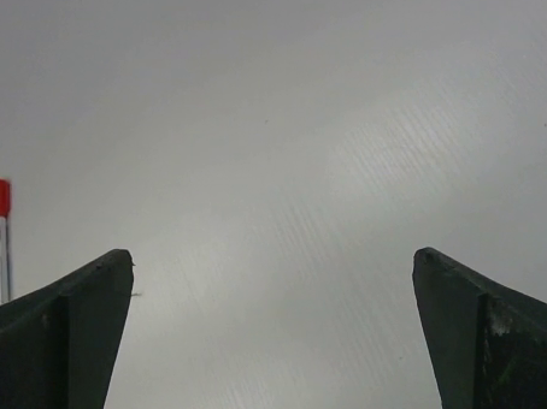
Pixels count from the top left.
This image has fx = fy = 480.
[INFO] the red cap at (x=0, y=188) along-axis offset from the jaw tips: 22 cm
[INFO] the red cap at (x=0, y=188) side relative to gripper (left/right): left
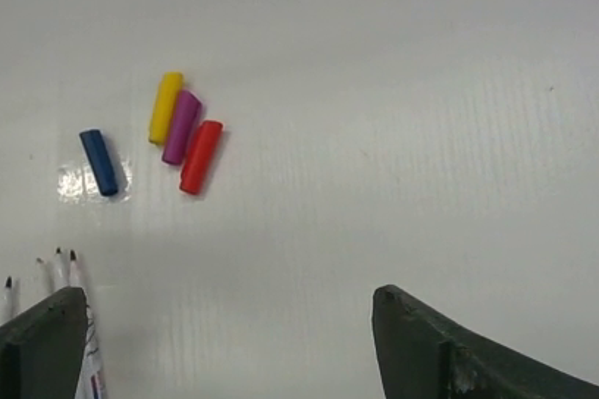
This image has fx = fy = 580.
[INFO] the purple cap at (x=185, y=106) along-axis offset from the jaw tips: 18 cm
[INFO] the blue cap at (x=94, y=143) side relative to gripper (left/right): left
